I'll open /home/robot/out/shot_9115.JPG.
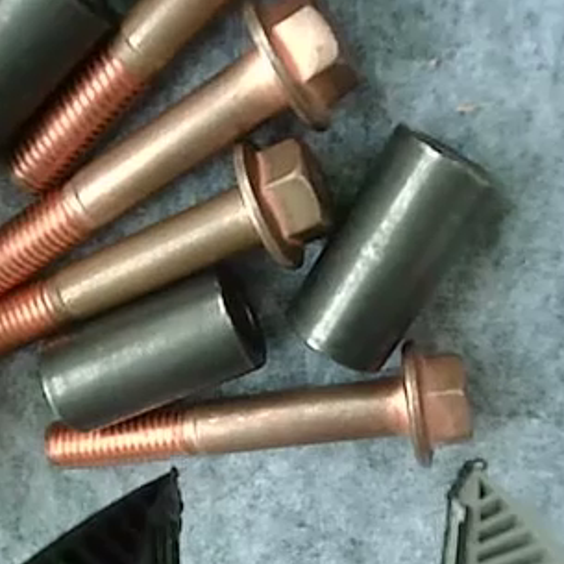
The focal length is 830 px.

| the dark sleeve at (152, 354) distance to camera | 0.132 m |
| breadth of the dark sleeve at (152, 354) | 0.017 m |
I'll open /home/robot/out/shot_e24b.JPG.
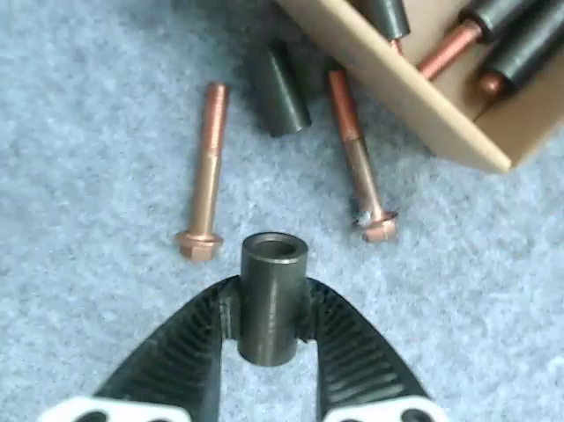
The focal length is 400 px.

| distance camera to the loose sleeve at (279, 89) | 0.152 m |
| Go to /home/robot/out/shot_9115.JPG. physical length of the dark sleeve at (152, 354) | 0.037 m |
